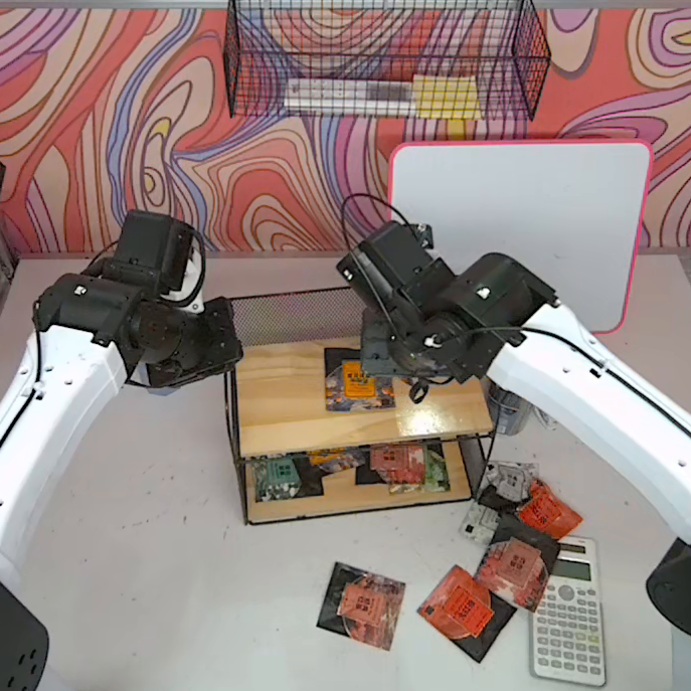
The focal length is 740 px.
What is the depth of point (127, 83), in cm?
103.2
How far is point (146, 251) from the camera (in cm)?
61.4
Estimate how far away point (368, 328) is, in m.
0.699
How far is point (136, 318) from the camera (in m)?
0.557
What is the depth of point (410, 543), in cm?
91.7
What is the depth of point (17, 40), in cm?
97.4
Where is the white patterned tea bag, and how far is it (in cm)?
(511, 480), 93.9 cm
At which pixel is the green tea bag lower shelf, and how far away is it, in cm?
(274, 480), 94.5 cm
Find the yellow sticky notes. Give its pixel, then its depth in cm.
(434, 90), 92.4 cm
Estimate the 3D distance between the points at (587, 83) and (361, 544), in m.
0.698
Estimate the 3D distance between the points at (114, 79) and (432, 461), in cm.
67.8
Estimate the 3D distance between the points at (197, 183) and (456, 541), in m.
0.656
